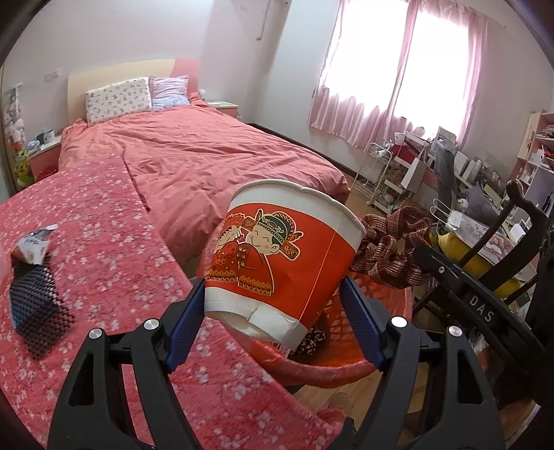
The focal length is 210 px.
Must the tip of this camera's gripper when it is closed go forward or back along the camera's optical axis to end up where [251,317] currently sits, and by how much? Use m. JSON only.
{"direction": "back", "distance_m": 0.047}

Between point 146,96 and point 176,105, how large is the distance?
1.081 ft

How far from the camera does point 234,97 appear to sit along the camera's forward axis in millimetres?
2507

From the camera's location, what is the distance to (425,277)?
0.148 metres

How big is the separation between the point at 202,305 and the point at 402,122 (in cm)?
226.6

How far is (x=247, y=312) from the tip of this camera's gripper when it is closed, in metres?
0.048

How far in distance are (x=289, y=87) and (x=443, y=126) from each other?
194.5 cm

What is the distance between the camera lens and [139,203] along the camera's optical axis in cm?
25.0

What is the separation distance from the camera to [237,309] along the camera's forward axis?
8.5 cm

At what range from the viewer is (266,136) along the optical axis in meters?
1.375

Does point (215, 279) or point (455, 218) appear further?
point (455, 218)

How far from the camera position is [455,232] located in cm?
63.1

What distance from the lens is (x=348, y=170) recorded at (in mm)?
2347

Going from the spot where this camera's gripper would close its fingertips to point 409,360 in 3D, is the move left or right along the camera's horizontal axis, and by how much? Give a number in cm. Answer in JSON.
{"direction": "right", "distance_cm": 4.3}

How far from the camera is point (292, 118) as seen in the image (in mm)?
2580

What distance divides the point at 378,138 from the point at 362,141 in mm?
185

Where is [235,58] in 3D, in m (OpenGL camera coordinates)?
(-0.532, 2.160, -2.099)

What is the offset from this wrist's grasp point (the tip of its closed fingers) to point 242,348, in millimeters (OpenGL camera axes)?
(-27, -63, -19)

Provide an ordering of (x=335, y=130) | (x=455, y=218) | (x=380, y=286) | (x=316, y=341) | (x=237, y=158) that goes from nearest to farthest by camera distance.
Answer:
1. (x=380, y=286)
2. (x=316, y=341)
3. (x=455, y=218)
4. (x=237, y=158)
5. (x=335, y=130)

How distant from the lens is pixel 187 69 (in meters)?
1.741

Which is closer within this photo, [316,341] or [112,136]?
[316,341]

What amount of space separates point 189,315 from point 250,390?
95mm

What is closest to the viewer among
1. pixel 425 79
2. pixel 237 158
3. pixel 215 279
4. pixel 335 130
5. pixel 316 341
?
pixel 215 279

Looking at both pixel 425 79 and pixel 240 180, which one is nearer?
pixel 240 180

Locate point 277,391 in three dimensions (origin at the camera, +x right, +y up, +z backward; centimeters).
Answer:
(0.1, -12.5, -12.5)

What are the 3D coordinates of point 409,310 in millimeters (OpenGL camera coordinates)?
(166, -107, -215)

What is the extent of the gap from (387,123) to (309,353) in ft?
6.960
